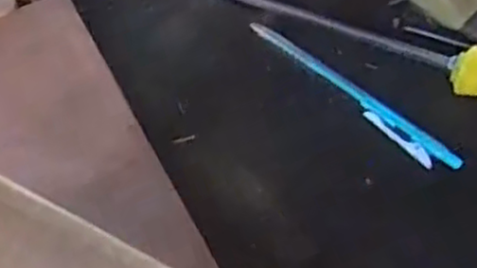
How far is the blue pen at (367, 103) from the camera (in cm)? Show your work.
Opposite edges: (250, 25), (454, 170)
Real size parallel to the image plane ~ 14.0 cm
Size in the image = sqrt((454 - 250)**2 + (170 - 25)**2) = 250 px
Focal length ~ 710 px
Distance = focal length * real size / size in the image = 710 * 14.0 / 250 = 39.8 cm
